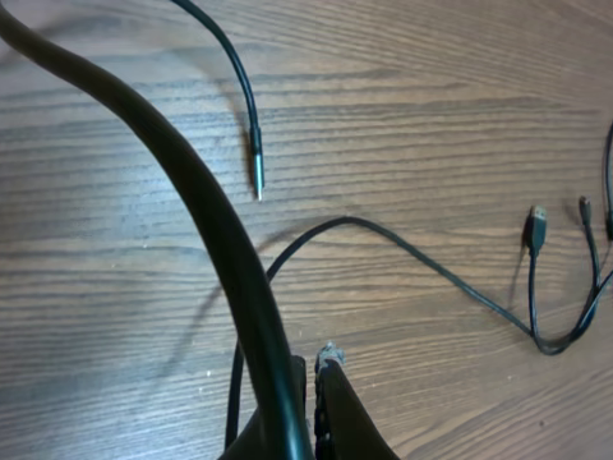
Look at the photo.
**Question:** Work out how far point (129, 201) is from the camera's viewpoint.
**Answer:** 22.8 centimetres

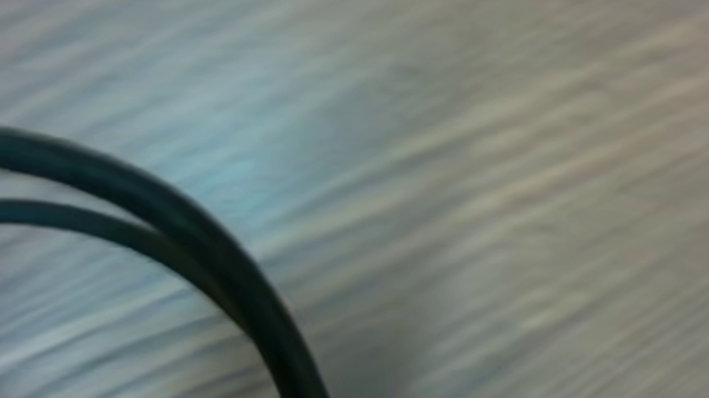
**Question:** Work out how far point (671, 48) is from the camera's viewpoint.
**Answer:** 21.8 centimetres

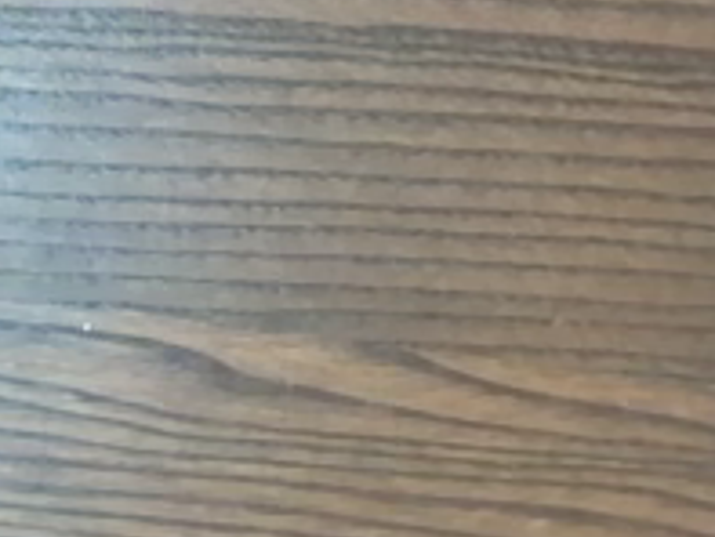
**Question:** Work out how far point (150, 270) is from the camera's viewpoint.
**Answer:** 26.6 centimetres

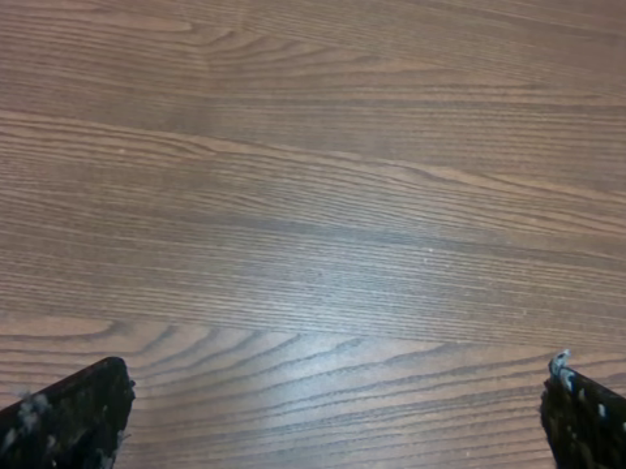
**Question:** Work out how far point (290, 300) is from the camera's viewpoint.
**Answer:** 33.2 centimetres

